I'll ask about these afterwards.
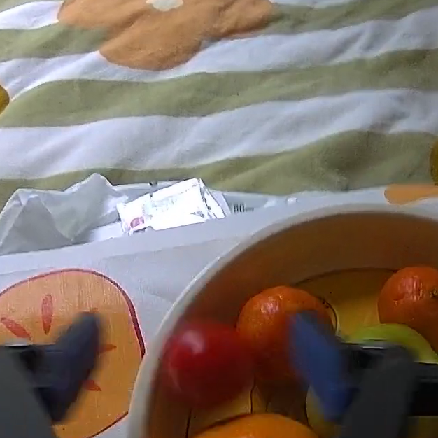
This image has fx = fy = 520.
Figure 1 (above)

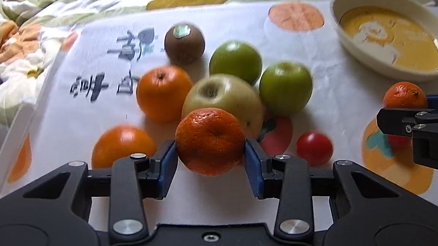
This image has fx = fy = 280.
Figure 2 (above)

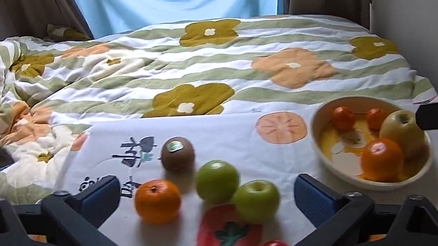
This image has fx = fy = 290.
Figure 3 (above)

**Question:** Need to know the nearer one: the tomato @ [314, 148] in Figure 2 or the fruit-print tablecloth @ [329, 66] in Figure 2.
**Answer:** The tomato.

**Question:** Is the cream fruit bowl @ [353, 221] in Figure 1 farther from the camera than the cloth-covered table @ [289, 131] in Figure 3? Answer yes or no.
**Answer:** No.

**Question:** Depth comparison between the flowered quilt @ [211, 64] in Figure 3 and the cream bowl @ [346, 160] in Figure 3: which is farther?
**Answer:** The flowered quilt.

